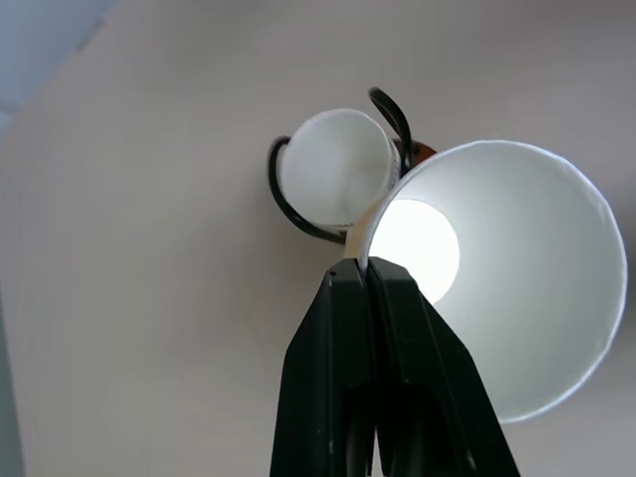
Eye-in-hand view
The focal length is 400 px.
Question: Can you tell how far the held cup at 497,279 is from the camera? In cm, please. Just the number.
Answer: 14.5

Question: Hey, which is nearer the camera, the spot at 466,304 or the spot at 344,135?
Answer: spot at 466,304

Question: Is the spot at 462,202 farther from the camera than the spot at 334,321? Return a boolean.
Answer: True

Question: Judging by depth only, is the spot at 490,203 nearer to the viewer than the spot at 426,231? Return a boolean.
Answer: True

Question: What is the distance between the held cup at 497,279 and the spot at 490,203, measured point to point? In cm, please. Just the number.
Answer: 3.2

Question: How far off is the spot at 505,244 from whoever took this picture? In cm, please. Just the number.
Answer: 13.9

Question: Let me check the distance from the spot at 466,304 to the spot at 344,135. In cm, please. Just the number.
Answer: 14.2

